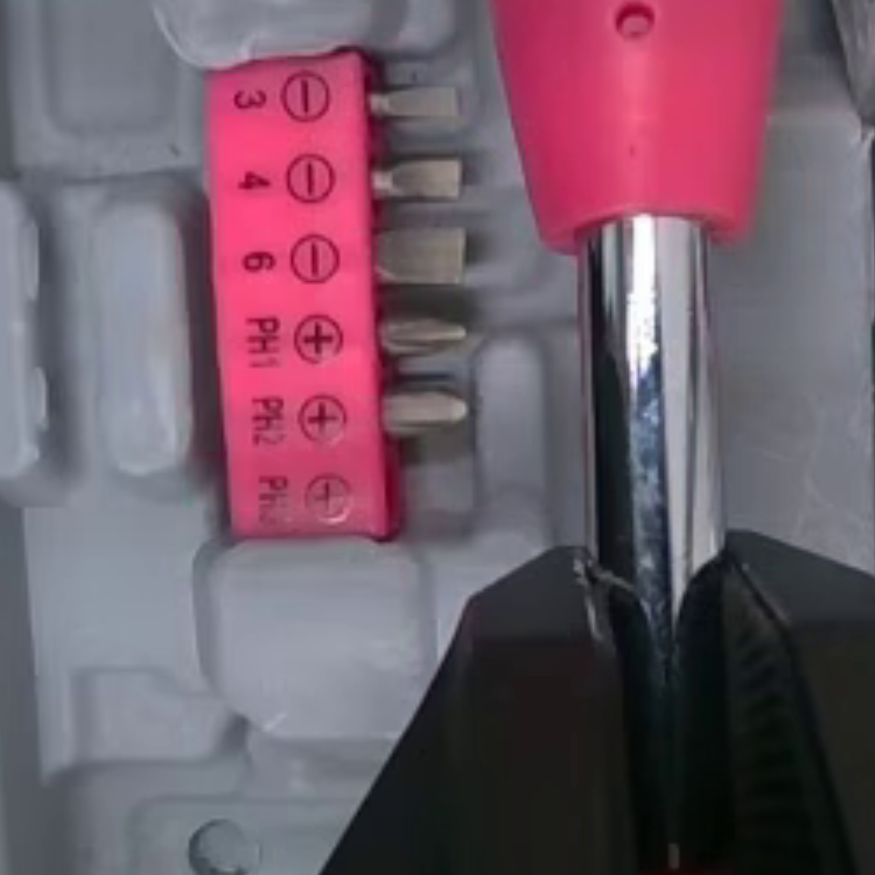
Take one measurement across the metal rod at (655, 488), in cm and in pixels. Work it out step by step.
Real size ≈ 4.4 cm
Edges: (645, 218), (671, 861)
Size in the image = sqrt((671 - 645)^2 + (861 - 218)^2) = 644 px
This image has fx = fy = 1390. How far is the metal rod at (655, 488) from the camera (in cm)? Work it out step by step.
Distance from the camera = focal length * real size / size in the image = 1390 * 4.4 / 644 = 9.5 cm
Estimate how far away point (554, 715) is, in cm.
7.1
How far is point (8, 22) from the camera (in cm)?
14.7
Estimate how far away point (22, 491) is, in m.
0.143
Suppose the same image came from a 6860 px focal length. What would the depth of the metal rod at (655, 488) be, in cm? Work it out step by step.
Distance from the camera = focal length * real size / size in the image = 6860 * 4.4 / 644 = 46.9 cm
